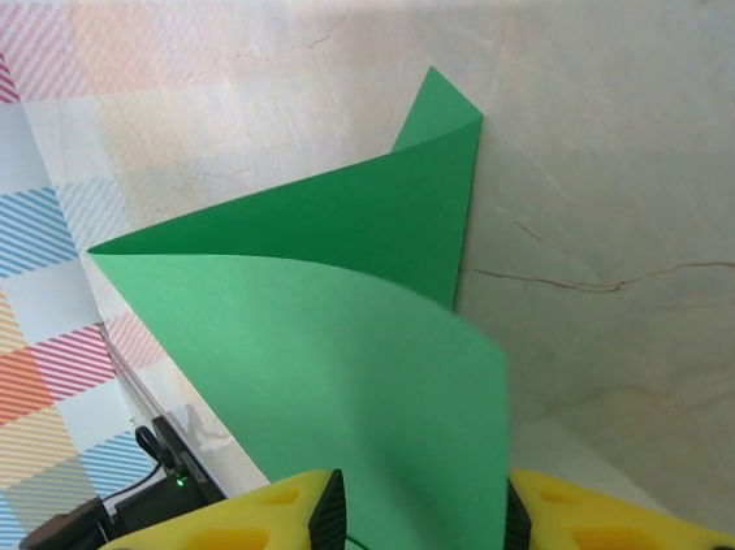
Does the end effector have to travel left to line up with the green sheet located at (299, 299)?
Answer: Yep.
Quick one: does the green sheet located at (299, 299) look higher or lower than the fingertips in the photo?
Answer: In the photo, the green sheet located at (299, 299) appears higher than the fingertips.
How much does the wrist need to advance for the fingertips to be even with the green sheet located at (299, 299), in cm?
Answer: Around 0.6 centimeters to go.
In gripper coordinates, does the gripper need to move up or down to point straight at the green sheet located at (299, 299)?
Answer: Move up.
